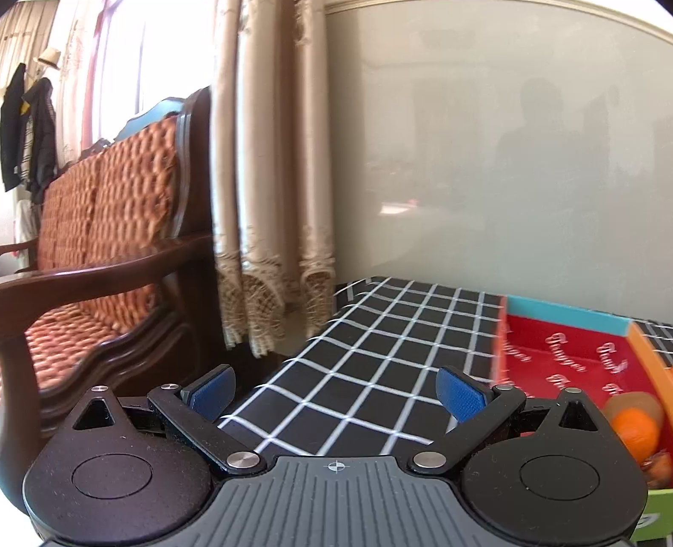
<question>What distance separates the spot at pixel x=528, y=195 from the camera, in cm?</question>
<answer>Along the camera's viewing axis, the spot at pixel x=528, y=195 is 43.6 cm out.</answer>
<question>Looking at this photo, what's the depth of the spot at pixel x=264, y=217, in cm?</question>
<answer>The spot at pixel x=264, y=217 sits 49.3 cm from the camera.</answer>
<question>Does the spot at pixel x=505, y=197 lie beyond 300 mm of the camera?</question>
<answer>yes</answer>
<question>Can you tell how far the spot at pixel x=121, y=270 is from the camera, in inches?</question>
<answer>From the viewpoint of this photo, the spot at pixel x=121, y=270 is 15.9 in away.</answer>
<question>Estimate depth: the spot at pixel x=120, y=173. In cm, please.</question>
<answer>From the viewpoint of this photo, the spot at pixel x=120, y=173 is 66.3 cm away.</answer>
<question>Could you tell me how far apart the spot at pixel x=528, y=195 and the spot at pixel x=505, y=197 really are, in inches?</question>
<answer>A straight line from the spot at pixel x=528, y=195 to the spot at pixel x=505, y=197 would be 1.6 in long.</answer>
